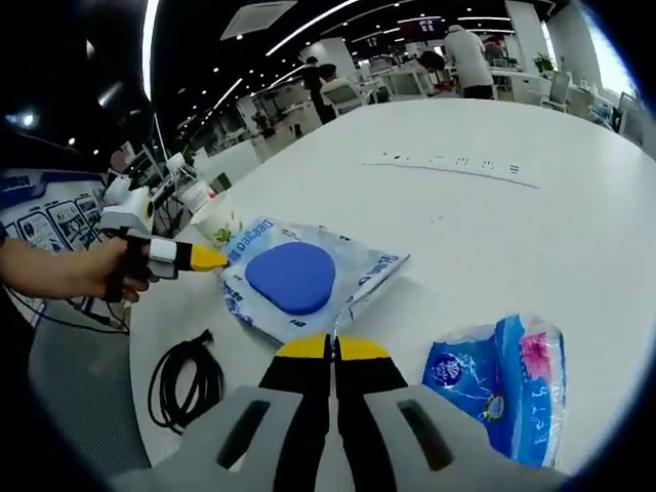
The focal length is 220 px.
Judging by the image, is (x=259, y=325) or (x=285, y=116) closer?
(x=259, y=325)

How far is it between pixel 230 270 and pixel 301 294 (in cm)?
12.3

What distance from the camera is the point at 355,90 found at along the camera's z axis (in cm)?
216.4

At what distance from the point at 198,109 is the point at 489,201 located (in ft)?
20.275

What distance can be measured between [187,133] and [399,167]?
593.9 cm

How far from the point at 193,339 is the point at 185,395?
6.8 cm

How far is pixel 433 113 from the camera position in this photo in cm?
50.4

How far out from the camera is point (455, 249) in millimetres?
171

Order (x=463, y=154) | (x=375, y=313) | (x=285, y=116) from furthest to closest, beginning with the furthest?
(x=285, y=116), (x=463, y=154), (x=375, y=313)

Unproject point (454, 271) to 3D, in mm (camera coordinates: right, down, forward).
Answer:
(101, 24, 157)

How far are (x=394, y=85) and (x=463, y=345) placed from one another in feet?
8.387

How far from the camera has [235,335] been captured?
0.629 feet

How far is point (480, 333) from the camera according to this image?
0.337ft

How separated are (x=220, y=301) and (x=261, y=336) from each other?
0.095 m

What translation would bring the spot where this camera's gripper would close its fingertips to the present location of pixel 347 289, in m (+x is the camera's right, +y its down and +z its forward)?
(0.002, -0.015, 0.050)

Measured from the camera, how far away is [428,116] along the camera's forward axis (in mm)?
487

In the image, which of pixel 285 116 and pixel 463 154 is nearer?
pixel 463 154

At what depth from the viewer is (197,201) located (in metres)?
0.293

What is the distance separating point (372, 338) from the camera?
0.478ft

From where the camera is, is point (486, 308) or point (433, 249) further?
point (433, 249)

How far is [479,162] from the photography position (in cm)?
25.1

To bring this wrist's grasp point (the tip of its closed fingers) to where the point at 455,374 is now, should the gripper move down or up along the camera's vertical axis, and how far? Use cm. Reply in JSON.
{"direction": "down", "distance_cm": 2.2}

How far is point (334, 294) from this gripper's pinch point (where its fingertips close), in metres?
0.053

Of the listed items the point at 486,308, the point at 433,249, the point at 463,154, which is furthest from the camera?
the point at 463,154

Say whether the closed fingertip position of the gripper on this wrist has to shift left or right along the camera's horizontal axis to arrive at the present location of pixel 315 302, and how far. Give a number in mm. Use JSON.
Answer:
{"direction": "left", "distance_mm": 25}

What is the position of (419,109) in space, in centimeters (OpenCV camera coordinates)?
(29.2, -44.1, 58.2)

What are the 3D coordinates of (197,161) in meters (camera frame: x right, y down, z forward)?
(-1.894, -1.128, 2.476)
